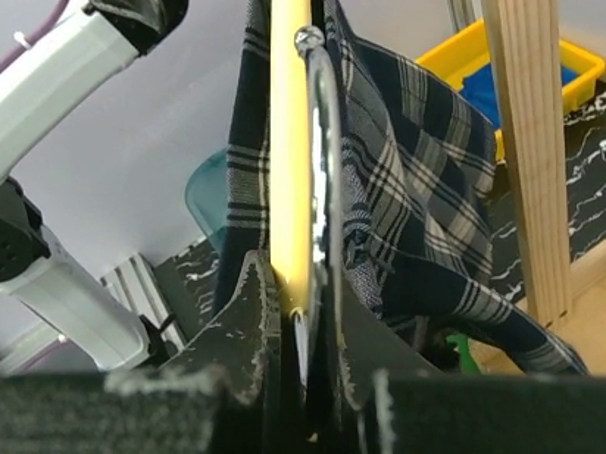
Which is closest to the camera between the point at [169, 241] and the point at [521, 282]?
the point at [521, 282]

distance camera the point at [16, 279]
(in centimeters) Roughly is fine. Write numbers in words.
fifty-two centimetres

The point at [311, 187] or the point at [93, 203]: which one is farther away from the camera?
the point at [93, 203]

Any idea how far the point at [521, 282] is from the point at [311, 187] (centimeters)? Roughly is fine. Write numbers in words.
sixty-five centimetres

